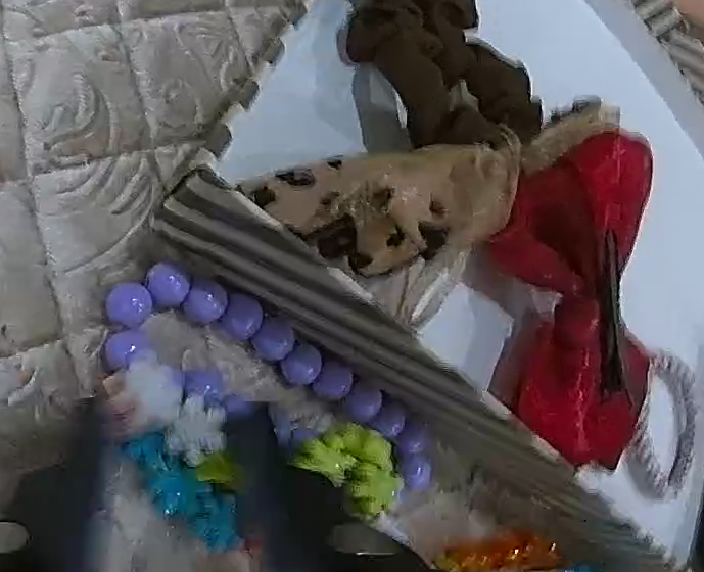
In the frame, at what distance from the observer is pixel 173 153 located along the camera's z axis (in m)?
0.14

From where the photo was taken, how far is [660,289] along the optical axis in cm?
24.8

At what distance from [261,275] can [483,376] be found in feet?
0.27

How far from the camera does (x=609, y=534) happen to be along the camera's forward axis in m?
0.17

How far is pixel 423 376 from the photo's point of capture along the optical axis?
0.13 meters

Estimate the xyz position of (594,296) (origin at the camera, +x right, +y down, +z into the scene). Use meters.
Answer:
(0.069, 0.003, 0.169)

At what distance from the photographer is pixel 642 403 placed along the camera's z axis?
211 millimetres

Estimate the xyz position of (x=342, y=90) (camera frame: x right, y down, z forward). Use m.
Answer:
(-0.001, -0.053, 0.168)

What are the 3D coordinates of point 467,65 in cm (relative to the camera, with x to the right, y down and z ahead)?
(3.6, -6.2, 17.5)

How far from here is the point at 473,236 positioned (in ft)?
0.47

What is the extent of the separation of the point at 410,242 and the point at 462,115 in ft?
0.15

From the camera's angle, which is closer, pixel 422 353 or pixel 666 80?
pixel 422 353

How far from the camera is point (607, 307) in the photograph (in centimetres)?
16.9

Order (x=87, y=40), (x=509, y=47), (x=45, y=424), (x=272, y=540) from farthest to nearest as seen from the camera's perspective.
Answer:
1. (x=509, y=47)
2. (x=87, y=40)
3. (x=45, y=424)
4. (x=272, y=540)

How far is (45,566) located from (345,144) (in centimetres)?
12.7

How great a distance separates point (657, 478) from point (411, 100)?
16.6 cm

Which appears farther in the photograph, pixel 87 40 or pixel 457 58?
pixel 457 58

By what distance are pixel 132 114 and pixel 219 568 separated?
0.10m

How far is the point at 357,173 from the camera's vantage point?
140 millimetres

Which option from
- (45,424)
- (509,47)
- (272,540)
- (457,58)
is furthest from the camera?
(509,47)

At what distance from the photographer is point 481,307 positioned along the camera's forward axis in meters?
0.18

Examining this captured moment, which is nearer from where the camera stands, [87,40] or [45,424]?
[45,424]

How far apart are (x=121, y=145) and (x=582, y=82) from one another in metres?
0.19
